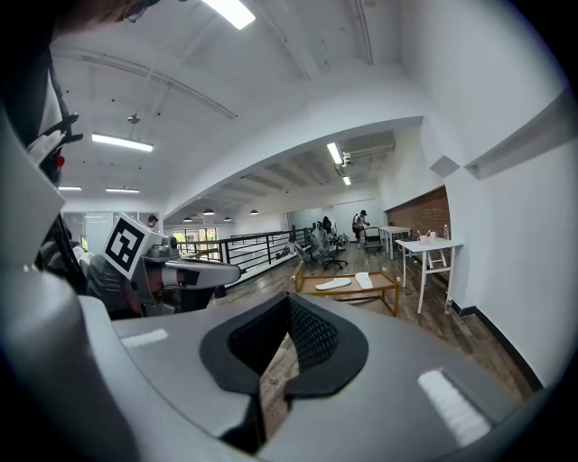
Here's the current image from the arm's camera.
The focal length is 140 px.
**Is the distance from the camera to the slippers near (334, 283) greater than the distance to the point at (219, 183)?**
Nope

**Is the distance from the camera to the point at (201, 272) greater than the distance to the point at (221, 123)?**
Nope

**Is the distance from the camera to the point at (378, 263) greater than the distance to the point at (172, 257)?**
Yep

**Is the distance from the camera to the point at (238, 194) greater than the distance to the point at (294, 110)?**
Yep

